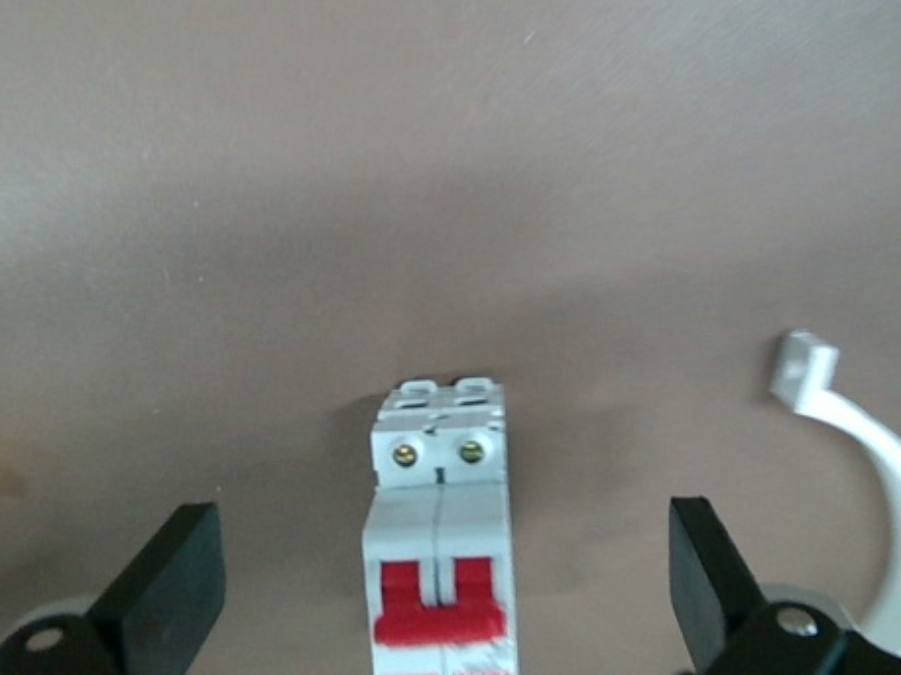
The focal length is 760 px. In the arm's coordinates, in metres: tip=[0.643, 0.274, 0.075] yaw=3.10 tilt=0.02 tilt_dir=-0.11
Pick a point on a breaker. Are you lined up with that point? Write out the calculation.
Breaker: at (437, 559)
Going straight down, the gripper lands at: (458, 443)
Gap right in the picture ~ -0.004 m
Gap up in the picture ~ -0.020 m
Picture right, in the arm's axes = (cos(yaw), sin(yaw)) = (cos(3.10), sin(3.10)) = (-0.999, 0.042)
Picture up, in the arm's axes = (-sin(yaw), cos(yaw)) = (-0.042, -0.999)
Move = gap right * picture right + gap up * picture up = -0.004 * (-0.999, 0.042) + (-0.020) * (-0.042, -0.999) = (0.005, 0.020) m
New position = tip + move = (0.643, 0.274) + (0.005, 0.020) = (0.648, 0.294) m
Distance to move = sqrt(0.005**2 + 0.020**2) = 0.021 m
Lined up (within 0.02 m)? 0.021 >= 0.02, so no
